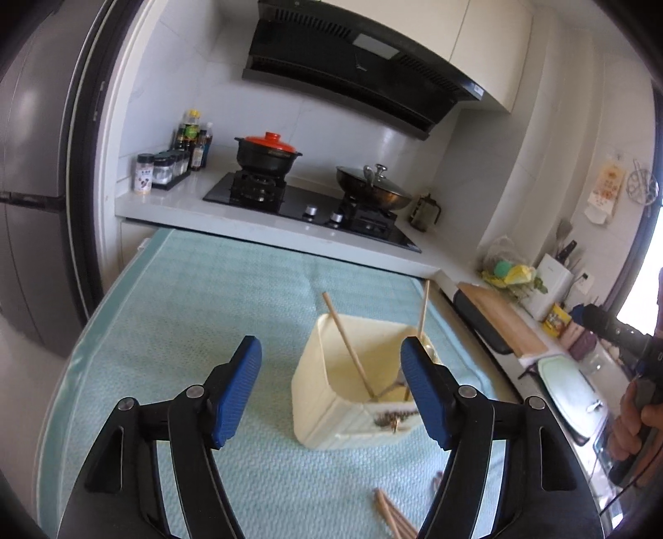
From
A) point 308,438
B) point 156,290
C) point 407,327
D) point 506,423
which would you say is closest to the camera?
point 506,423

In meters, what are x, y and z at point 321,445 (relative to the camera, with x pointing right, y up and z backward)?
(-0.009, -0.198, -0.250)

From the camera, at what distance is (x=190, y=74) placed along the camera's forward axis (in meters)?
0.640

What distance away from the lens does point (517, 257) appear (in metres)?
0.826

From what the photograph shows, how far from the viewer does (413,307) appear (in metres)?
0.651

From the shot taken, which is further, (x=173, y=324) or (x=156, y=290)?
(x=156, y=290)

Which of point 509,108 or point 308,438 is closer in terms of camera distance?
point 308,438

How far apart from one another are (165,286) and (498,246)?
1112 millimetres

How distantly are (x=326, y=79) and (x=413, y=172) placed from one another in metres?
0.650

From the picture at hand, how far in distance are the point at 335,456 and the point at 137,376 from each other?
0.904 ft

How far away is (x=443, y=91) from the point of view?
795 mm

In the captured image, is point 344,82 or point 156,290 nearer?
point 156,290

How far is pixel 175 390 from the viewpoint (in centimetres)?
25.9

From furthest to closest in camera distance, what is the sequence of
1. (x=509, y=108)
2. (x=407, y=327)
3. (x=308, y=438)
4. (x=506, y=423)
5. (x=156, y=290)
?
(x=509, y=108) → (x=156, y=290) → (x=407, y=327) → (x=308, y=438) → (x=506, y=423)

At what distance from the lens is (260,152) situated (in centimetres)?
73.8

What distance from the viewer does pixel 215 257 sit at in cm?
53.6

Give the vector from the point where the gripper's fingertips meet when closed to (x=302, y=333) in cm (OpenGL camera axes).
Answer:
(-4.6, -6.8, -30.7)

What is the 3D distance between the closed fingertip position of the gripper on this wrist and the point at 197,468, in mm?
93

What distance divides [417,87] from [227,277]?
1.017m

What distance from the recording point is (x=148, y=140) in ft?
1.875

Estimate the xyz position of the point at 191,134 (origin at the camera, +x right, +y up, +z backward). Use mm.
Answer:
(-540, 547, -787)

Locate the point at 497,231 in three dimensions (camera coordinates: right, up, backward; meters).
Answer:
(0.700, 0.178, -0.891)

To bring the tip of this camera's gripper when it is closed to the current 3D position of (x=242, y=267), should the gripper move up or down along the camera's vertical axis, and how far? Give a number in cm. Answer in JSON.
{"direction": "up", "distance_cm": 5.0}

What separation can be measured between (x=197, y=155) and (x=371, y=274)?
827mm

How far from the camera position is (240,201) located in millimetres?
716

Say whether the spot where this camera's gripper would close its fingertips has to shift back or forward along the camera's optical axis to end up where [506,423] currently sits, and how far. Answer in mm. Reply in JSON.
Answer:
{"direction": "back", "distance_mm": 70}

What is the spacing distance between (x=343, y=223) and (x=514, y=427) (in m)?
0.822
